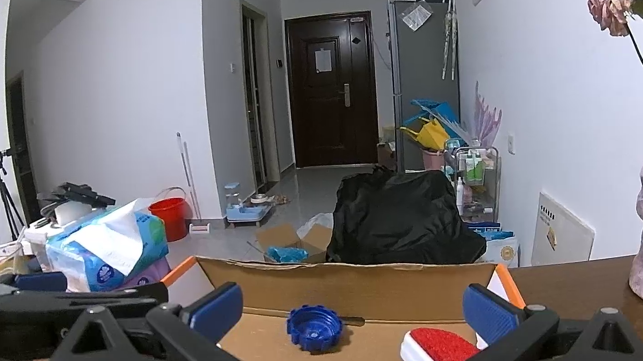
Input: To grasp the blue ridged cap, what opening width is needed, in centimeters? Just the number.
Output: 5.4
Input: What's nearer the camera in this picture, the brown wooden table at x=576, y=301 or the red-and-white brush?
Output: red-and-white brush
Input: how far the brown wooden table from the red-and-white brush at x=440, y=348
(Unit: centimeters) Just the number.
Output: 21.8
